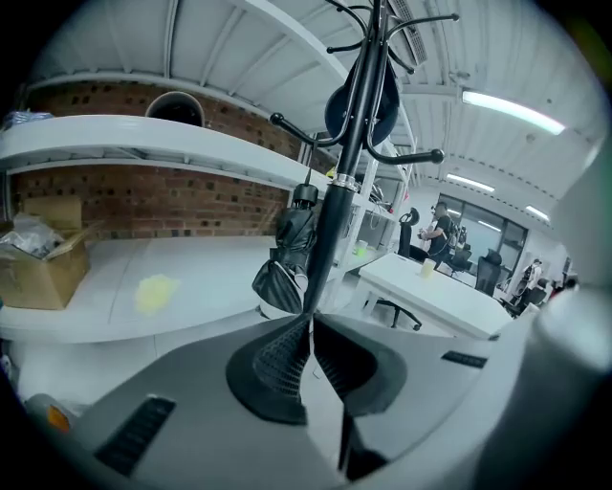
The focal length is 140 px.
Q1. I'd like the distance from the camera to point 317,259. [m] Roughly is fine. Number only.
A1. 0.26

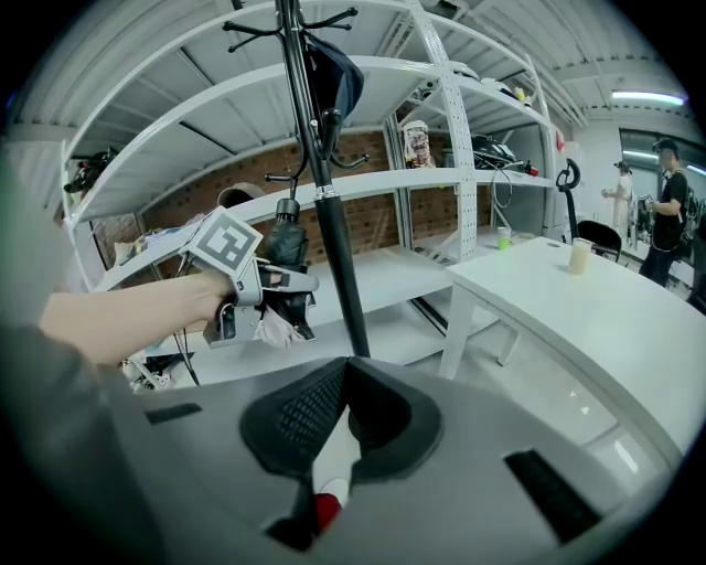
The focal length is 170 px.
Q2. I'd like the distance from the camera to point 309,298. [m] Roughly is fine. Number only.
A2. 0.27

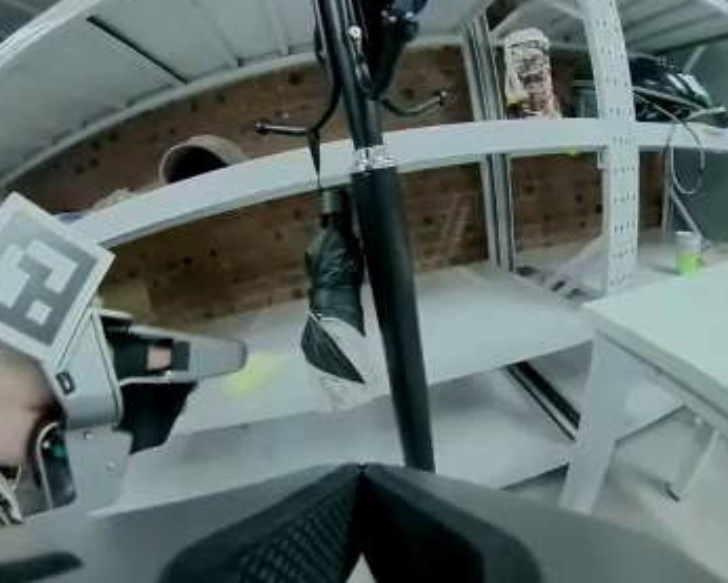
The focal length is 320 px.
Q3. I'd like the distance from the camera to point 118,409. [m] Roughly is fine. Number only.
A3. 0.13

